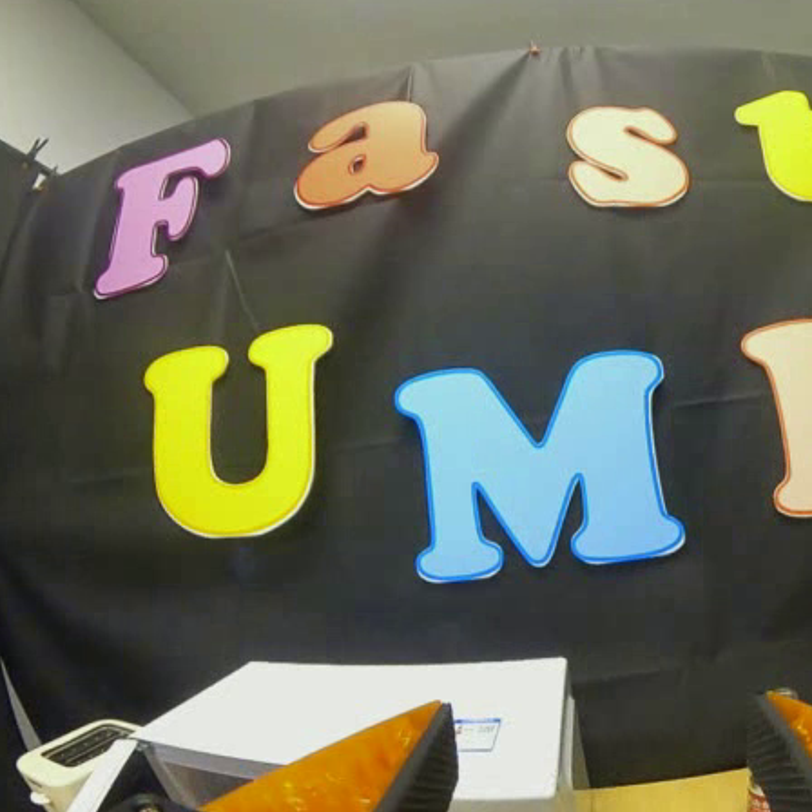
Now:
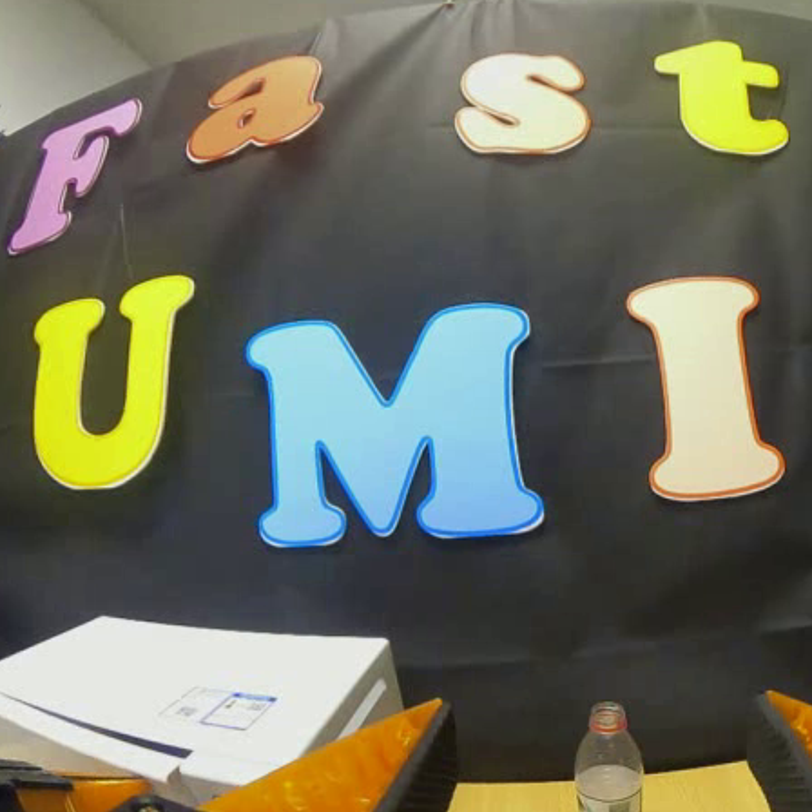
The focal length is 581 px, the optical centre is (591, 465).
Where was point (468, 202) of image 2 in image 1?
[590, 252]
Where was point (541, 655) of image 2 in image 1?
[689, 662]
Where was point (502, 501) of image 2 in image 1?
[648, 527]
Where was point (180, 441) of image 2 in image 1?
[326, 487]
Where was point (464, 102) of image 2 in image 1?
[574, 156]
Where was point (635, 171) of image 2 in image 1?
[733, 220]
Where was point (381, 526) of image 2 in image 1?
[538, 557]
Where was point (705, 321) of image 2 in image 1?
[811, 359]
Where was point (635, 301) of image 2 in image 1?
[749, 343]
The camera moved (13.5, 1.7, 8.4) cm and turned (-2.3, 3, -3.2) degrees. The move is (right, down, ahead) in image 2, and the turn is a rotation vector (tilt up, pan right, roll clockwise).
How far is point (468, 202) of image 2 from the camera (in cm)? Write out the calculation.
Same point in image 1: (590, 252)
Lens distortion: too large to triangulate
Estimated depth ≈ 63.7 cm
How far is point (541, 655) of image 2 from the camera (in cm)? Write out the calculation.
Same point in image 1: (689, 662)
Lens distortion: too large to triangulate
Estimated depth ≈ 65.4 cm
